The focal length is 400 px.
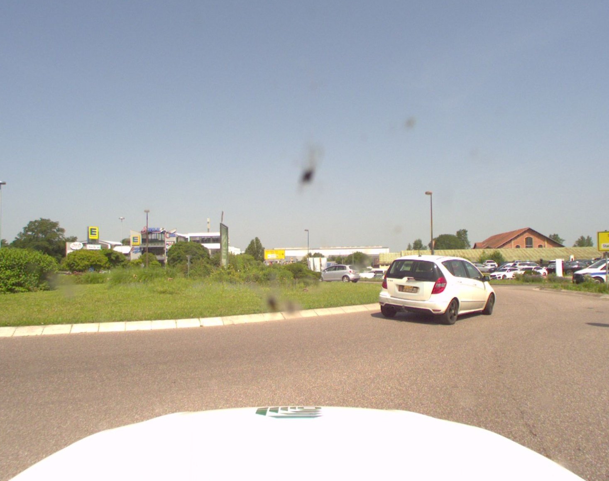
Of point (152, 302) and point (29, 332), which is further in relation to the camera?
point (152, 302)

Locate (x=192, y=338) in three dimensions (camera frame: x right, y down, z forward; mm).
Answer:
(-2068, 1775, 7202)

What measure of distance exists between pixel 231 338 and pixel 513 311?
9.01 m

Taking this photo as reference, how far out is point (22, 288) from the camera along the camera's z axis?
1452 cm

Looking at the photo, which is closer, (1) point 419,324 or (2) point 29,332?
(2) point 29,332

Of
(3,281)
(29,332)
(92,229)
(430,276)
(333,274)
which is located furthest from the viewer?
(92,229)

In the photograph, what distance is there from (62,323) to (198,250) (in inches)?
1949

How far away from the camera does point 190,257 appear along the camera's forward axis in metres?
47.8

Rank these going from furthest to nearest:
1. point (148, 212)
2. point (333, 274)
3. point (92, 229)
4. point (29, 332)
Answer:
point (92, 229), point (148, 212), point (333, 274), point (29, 332)

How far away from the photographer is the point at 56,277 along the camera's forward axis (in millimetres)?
16348

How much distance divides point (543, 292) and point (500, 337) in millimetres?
15803

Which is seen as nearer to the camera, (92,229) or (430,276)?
(430,276)

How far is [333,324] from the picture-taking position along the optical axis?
28.9 ft

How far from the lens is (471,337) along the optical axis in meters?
7.70

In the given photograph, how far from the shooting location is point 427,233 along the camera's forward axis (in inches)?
1474

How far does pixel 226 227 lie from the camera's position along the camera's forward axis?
23.3 meters

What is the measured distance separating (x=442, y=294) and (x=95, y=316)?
7596 mm

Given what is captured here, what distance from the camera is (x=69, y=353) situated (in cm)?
594

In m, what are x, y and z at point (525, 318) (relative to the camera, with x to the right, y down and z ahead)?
(5.56, 1.96, 10.50)

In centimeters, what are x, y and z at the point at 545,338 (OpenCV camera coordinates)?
(451, 184, 780)

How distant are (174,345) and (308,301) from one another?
565cm

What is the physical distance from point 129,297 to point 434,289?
28.6 feet

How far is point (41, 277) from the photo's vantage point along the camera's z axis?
1549 centimetres
